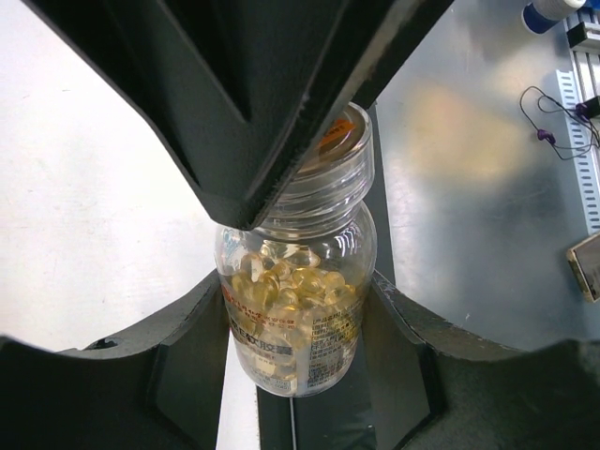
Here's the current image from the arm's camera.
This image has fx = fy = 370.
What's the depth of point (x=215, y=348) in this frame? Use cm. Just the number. 11.1
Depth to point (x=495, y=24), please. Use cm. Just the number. 54.7
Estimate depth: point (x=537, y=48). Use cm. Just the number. 56.7
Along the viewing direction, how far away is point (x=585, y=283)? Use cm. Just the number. 49.1
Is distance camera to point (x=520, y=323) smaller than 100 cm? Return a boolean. True
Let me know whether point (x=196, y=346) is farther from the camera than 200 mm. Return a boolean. False
